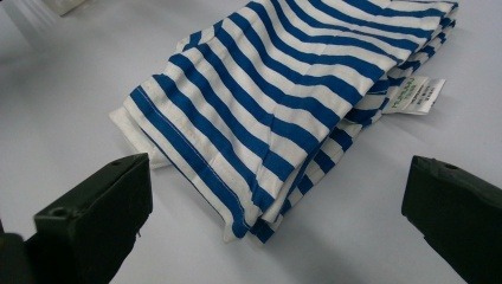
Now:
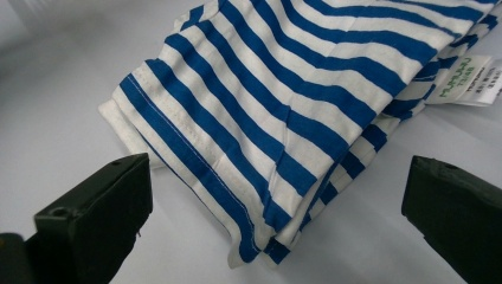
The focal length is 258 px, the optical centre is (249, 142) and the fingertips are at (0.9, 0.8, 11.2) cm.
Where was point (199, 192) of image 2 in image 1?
[198, 185]
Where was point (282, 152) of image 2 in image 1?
[267, 150]
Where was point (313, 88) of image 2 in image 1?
[292, 99]
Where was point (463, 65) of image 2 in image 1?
[409, 83]
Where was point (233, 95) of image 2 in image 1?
[227, 105]
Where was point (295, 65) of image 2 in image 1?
[278, 82]
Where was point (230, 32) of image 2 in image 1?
[224, 54]
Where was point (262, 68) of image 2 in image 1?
[250, 83]
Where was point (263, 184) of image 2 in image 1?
[251, 176]
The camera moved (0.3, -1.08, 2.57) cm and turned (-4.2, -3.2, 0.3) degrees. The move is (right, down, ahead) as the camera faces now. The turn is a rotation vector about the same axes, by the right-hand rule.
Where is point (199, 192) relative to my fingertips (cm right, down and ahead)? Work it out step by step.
In image 1: (198, 185)
Lens distortion: small
With the camera's turn undone = (198, 185) rotated by (4.2, 3.2, -0.3) degrees = (213, 166)
Disparity in y = 166 - 192 = -26 px
Pixels from centre = 166 - 142 = 24 px
Depth = (focal length × move down - pixels from centre × move ahead) / disparity = (258 × (-1.08) - 24 × 2.57) / (-26) = (-278.64 - 61.68) / (-26) = -340.32 / (-26) = 13.1 cm
Right of the camera = (x - centre x) × depth / focal length = (199 - 249) × 13.1 / 258 = -2.5 cm
Down from the camera = (y - centre y) × depth / focal length = (192 - 142) × 13.1 / 258 = 2.5 cm
From the fingertips = (right, down, depth) - fingertips = (-2.5, 2.5, 13.1) - (0.9, 0.8, 11.2) = (-3.4, 1.7, 1.9) cm
Is that point where the fingertips would close? no
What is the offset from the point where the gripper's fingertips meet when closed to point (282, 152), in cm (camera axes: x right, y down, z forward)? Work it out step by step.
In image 1: (267, 150)
Lens distortion: small
With the camera's turn undone = (267, 150) rotated by (4.2, 3.2, -0.3) degrees = (282, 131)
Disparity in y = 131 - 152 = -21 px
Pixels from centre = 131 - 142 = -11 px
Depth = (focal length × move down - pixels from centre × move ahead) / disparity = (258 × (-1.08) - (-11) × 2.57) / (-21) = (-278.64 - (-28.27)) / (-21) = -250.37 / (-21) = 11.9 cm
Right of the camera = (x - centre x) × depth / focal length = (282 - 249) × 11.9 / 258 = 1.5 cm
Down from the camera = (y - centre y) × depth / focal length = (152 - 142) × 11.9 / 258 = 0.5 cm
From the fingertips = (right, down, depth) - fingertips = (1.5, 0.5, 11.9) - (0.9, 0.8, 11.2) = (0.6, -0.3, 0.7) cm
Is that point where the fingertips would close? maybe
